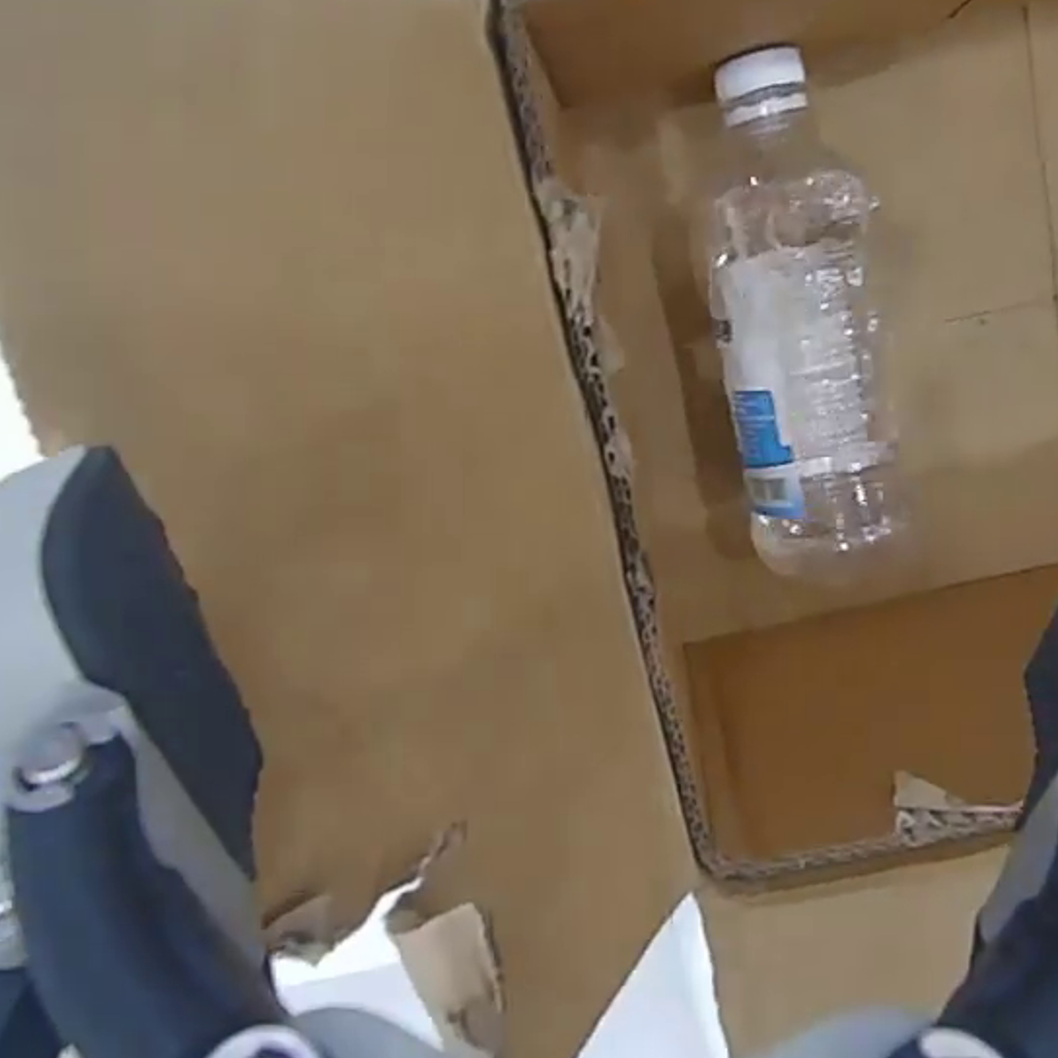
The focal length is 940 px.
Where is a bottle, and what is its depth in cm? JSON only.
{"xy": [782, 226], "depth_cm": 31.7}
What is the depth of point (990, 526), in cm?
39.0
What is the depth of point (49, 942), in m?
0.07
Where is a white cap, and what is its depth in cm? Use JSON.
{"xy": [757, 69], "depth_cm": 30.7}
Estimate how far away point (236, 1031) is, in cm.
6.4
